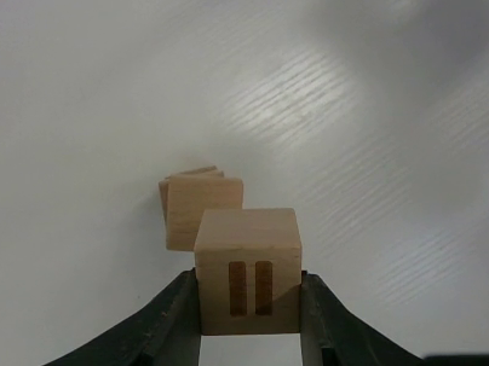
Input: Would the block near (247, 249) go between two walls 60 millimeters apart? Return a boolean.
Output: True
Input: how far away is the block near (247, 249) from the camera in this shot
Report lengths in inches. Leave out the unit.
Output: 5.2
